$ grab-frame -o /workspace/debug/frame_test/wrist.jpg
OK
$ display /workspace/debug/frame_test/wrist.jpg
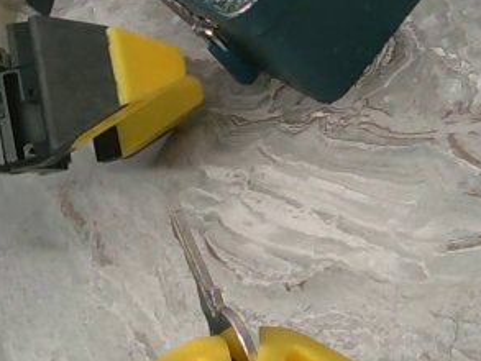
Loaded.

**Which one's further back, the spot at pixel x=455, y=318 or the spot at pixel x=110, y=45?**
The spot at pixel x=110, y=45.

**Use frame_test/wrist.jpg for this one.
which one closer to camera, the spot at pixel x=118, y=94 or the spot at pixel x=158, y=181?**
The spot at pixel x=118, y=94.

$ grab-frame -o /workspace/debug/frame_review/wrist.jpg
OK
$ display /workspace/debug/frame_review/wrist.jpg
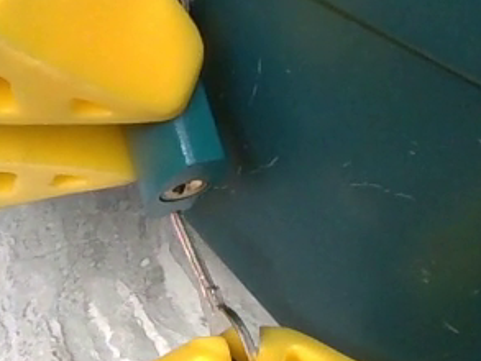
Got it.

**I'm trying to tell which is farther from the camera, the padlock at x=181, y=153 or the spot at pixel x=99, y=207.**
The spot at pixel x=99, y=207.

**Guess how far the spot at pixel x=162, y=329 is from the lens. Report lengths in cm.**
17.6 cm.

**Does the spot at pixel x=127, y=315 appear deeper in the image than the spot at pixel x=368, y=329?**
Yes.

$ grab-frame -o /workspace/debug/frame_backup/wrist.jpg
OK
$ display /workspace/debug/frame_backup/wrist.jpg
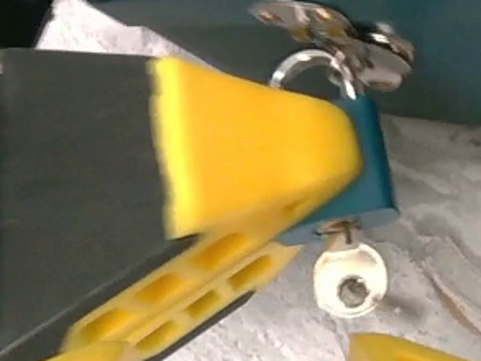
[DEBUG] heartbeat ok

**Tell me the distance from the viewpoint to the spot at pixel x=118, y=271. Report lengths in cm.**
10.1 cm.

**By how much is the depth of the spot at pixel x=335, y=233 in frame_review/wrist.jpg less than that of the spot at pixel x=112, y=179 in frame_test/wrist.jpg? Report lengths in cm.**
33.2 cm.

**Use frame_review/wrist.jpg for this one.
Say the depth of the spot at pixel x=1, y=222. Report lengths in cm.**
21.0 cm.

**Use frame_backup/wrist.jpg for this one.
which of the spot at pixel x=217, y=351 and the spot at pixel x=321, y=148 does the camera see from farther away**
The spot at pixel x=217, y=351.

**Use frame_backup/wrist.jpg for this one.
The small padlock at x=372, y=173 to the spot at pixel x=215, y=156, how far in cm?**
3.1 cm.

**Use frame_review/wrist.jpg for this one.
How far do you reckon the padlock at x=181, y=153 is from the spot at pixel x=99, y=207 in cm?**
11.5 cm.

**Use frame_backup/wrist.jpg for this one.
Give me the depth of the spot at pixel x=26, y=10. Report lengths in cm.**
17.1 cm.

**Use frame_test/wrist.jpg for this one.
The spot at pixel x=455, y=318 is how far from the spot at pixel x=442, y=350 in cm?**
1.1 cm.

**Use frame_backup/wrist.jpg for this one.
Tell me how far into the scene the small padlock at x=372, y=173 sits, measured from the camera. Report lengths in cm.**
11.9 cm.

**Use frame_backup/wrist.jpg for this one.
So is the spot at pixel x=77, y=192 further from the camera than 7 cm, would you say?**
Yes.

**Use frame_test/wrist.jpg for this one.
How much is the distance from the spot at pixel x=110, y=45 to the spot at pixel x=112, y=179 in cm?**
17.1 cm.

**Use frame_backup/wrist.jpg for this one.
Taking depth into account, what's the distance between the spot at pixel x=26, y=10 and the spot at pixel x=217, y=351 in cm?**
12.8 cm.

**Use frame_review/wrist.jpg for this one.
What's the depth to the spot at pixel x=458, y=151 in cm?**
7.3 cm.

